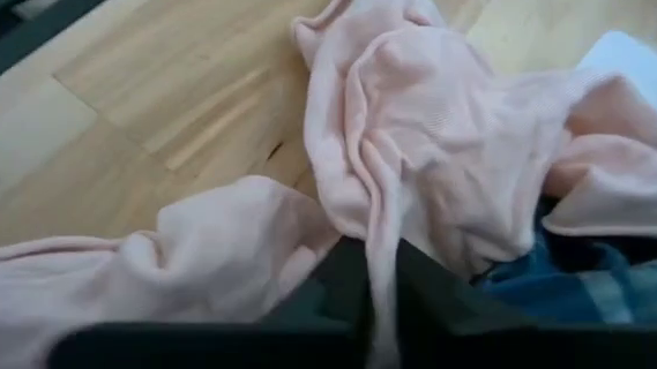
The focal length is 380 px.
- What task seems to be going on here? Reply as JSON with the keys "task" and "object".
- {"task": "handling or picking up fabric, possibly to fold or sort it", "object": "pale-pink cloth"}
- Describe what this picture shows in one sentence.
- A crumpled pale-pink piece of fabric lies on a light wooden surface near some blue material, with dark gripper parts visible at the bottom edge.
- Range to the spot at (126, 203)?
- About 3.8 inches.
